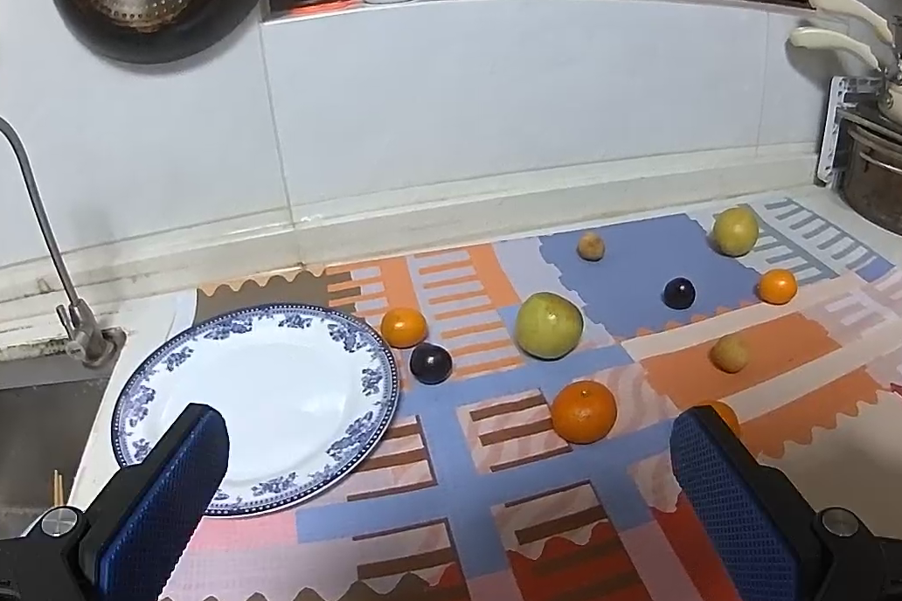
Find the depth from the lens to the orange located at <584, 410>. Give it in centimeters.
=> 30.9 centimeters.
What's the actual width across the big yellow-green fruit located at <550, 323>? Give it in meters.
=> 0.048 meters.
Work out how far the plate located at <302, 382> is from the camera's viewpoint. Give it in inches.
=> 15.0 inches.
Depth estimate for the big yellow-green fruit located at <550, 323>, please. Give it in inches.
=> 14.7 inches.
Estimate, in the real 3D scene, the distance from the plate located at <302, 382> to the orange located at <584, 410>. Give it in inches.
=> 8.0 inches.
